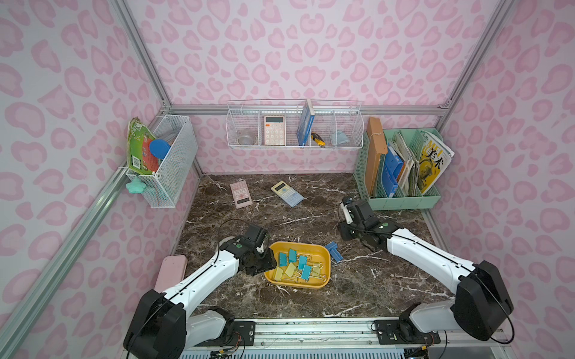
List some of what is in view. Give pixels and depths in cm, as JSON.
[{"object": "blue book in basket", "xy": [306, 119], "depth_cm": 87.5}, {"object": "pink calculator in basket", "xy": [274, 126], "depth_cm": 95.9}, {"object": "brown folder", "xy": [377, 145], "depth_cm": 85.2}, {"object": "white wire basket", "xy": [178, 131], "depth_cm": 83.8}, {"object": "blue folder", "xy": [392, 167], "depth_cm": 98.9}, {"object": "green plastic file organizer", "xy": [396, 169], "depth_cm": 97.5}]
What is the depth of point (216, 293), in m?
0.84
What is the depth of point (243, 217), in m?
1.06
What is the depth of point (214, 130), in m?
1.07
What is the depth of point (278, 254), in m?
0.92
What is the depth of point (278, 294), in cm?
83.4
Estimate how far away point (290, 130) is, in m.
1.04
